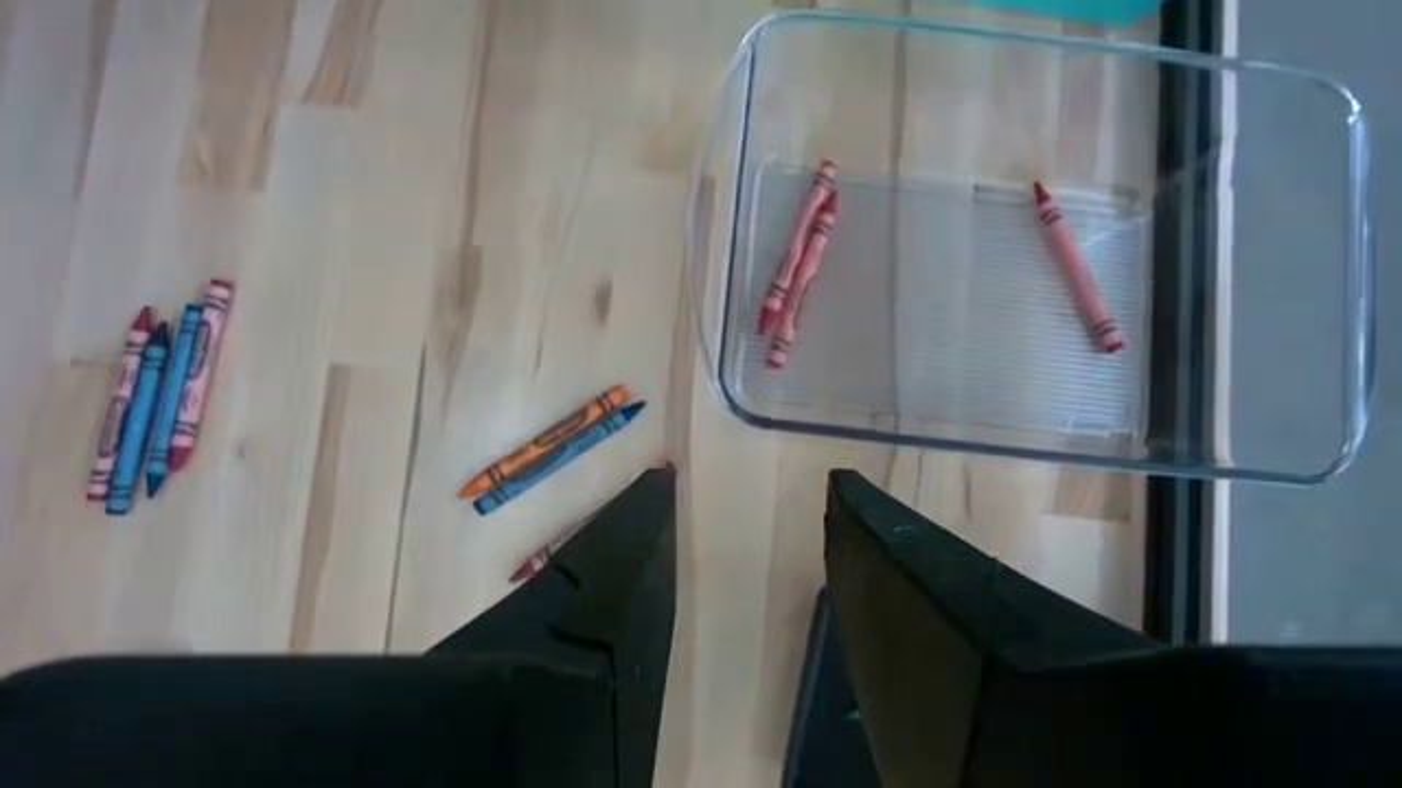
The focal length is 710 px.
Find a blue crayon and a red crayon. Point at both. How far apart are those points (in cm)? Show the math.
Blue crayon: at (158, 346), depth ≈ 33.1 cm
Red crayon: at (1087, 296), depth ≈ 35.2 cm
Difference in the image plane ≈ 44.9 cm
Depth difference = 35.2 − 33.1 = 2.1 cm
Distance = √(difference in the image plane² + depth difference²) = √(44.9² + 2.1²) = 44.9 cm
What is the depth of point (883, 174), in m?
0.360
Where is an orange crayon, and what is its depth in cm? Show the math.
Pixel: (616, 397)
Edge pixels: (460, 498), (627, 389)
Apparent size = √((627 − 460)² + (498 − 389)²) = 199 px
Real size ≈ 9.3 cm
Distance from the camera = focal length × real size / apparent size = 710 × 9.3 / 199 = 33.2 cm
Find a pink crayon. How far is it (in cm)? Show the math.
Pixel: (222, 287)
Edge pixels: (178, 468), (223, 281)
Apparent size = √((223 − 178)² + (468 − 281)²) = 192 px
Real size ≈ 9.0 cm
Distance from the camera = focal length × real size / apparent size = 710 × 9.0 / 192 = 33.3 cm
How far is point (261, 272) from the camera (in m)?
0.342
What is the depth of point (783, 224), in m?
0.355
